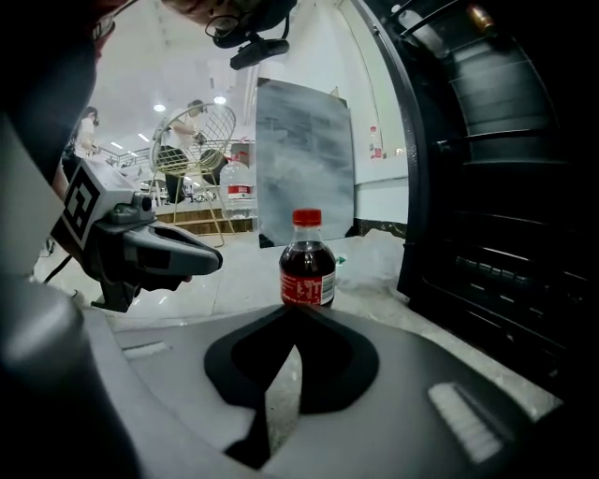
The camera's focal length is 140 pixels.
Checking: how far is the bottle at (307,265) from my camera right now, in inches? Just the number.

5

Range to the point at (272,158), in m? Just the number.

0.57

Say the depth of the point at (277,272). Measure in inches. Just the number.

15

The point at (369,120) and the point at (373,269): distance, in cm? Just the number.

100

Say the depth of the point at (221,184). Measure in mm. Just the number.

1046

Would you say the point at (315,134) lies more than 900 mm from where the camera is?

No

